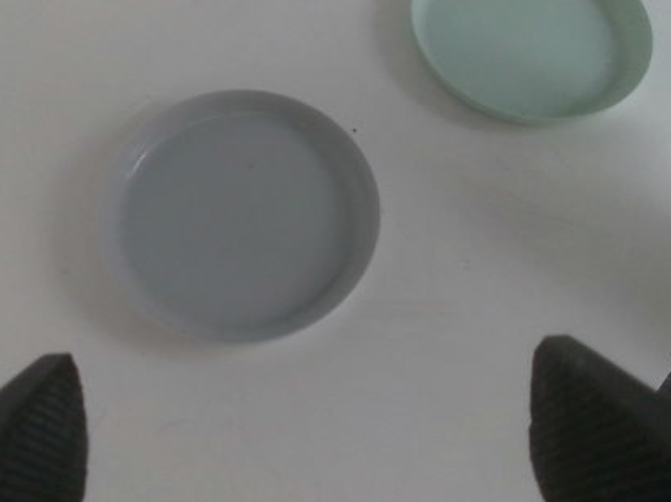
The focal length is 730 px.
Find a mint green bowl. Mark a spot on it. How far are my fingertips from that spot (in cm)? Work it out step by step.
Where the fingertips would meet: at (312, 406), depth ≈ 11.9 cm
Mint green bowl: at (527, 13), depth ≈ 62.6 cm
Ahead = object depth - fingertip depth = 62.6 - 11.9 = 50.7 cm
Right of the fingertips ≈ 20.0 cm
Down from the fingertips ≈ -20.3 cm
Straight-line distance = √(ahead² + right² + down²) = √(50.7² + 20.0² + (-20.3)²) = 58.2 cm
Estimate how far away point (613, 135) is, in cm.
56.4
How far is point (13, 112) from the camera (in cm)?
55.6
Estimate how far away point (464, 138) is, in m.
0.558
